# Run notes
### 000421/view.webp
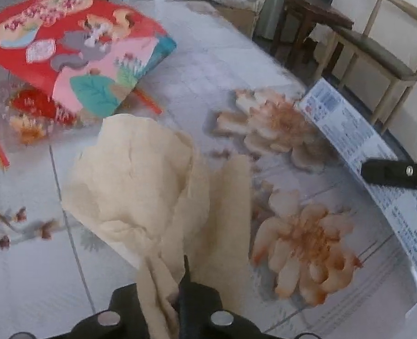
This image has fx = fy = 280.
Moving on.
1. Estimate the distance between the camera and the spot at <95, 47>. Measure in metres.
0.210 m
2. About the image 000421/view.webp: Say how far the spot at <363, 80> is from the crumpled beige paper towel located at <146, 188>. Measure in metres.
1.751 m
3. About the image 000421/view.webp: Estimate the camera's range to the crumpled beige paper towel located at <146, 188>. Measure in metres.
0.125 m
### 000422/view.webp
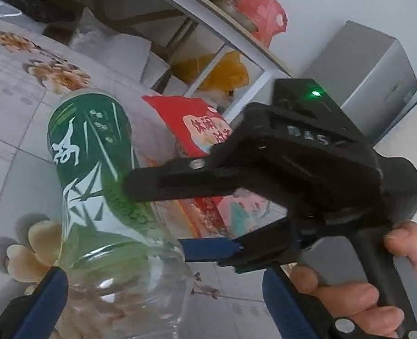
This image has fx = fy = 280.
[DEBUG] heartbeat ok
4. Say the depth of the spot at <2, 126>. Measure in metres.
0.202 m
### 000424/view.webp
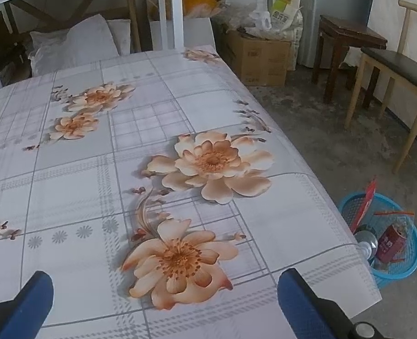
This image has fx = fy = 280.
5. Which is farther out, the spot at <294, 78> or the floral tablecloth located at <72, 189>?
the spot at <294, 78>
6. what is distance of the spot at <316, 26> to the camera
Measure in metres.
1.565 m
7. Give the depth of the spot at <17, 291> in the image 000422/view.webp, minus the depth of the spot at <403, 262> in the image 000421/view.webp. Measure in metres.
-0.068 m
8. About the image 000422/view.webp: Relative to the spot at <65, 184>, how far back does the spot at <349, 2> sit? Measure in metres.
1.784 m
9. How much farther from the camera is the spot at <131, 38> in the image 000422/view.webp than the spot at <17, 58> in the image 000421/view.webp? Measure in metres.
1.048 m
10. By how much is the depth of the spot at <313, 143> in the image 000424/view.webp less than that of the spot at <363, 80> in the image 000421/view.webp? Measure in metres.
0.285 m
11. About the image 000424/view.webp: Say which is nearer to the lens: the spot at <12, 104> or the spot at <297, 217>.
the spot at <297, 217>
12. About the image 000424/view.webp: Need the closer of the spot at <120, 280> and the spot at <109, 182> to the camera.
the spot at <120, 280>
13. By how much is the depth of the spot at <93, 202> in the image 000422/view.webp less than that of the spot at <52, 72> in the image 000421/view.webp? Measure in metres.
0.055 m
